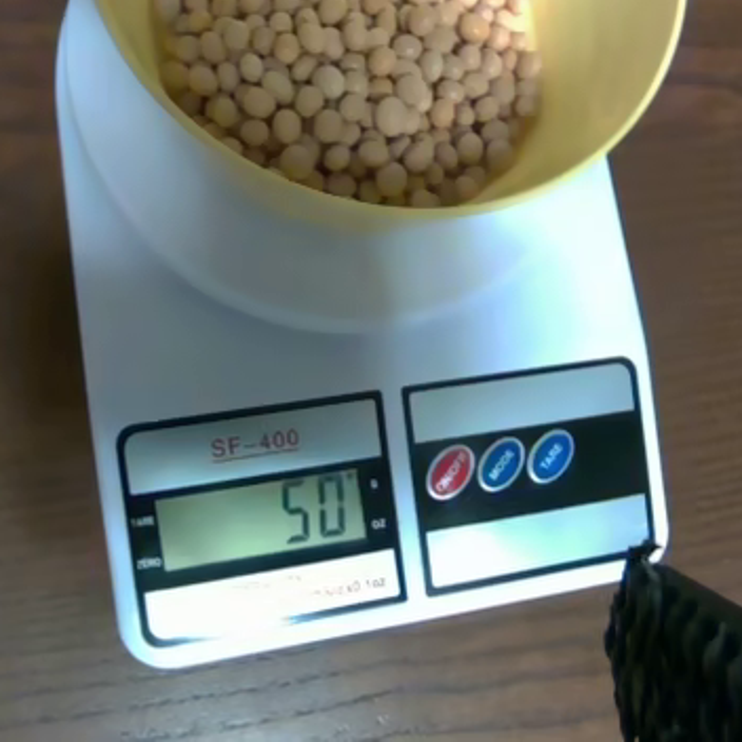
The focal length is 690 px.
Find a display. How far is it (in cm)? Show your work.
Location: (289, 513)
Endpoints: (161, 535), (360, 503)
Size in the image = sqrt((360 - 161)^2 + (535 - 503)^2) = 202 px
True size ≈ 5.1 cm
Depth = focal length * true size / size in the image = 690 * 5.1 / 202 = 17.4 cm
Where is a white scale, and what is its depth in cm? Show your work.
Location: (374, 435)
Endpoints: (80, 331), (626, 265)
Size in the image = sqrt((626 - 80)^2 + (331 - 265)^2) = 550 px
True size ≈ 15.0 cm
Depth = focal length * true size / size in the image = 690 * 15.0 / 550 = 18.8 cm
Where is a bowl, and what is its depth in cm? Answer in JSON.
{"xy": [603, 24], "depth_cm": 14.8}
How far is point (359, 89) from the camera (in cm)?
15.5
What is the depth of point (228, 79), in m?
0.152
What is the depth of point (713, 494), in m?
0.211
